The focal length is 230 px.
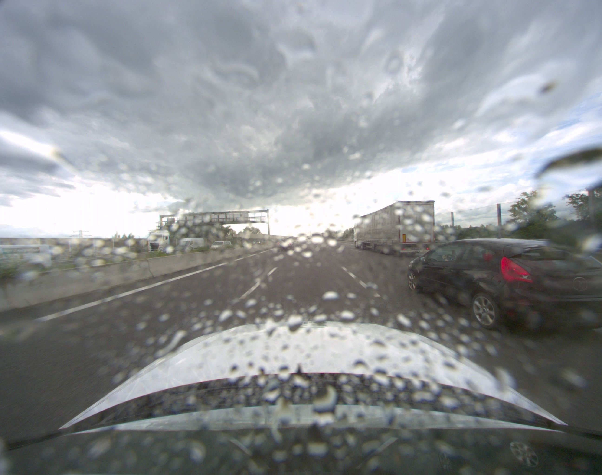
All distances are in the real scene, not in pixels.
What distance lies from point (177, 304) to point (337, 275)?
560 centimetres

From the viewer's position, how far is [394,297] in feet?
18.4

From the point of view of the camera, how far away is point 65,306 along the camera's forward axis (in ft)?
17.3

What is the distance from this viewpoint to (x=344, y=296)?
584 cm

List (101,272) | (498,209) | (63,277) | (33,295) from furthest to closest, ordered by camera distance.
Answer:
(498,209)
(101,272)
(63,277)
(33,295)

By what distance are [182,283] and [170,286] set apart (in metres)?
0.71

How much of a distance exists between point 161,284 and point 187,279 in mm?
1081

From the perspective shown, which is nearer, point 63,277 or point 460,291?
point 460,291

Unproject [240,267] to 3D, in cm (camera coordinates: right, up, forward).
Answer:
(-358, -171, 1250)

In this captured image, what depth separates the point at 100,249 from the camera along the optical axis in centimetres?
3900

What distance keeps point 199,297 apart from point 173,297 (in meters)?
0.73

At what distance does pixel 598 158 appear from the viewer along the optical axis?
978 inches

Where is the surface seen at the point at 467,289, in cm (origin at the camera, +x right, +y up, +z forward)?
(293, -95, 407)

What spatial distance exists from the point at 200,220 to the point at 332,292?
174 ft

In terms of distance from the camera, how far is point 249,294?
20.1ft

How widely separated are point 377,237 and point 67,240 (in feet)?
144

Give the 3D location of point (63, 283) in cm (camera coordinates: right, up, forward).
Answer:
(-659, -126, 614)

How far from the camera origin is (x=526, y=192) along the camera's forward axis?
31.2 m

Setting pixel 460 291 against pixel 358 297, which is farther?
pixel 358 297

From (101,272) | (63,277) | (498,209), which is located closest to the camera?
(63,277)

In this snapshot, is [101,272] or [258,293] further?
[101,272]

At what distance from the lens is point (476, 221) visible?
829 inches

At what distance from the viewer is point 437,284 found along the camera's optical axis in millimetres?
4918
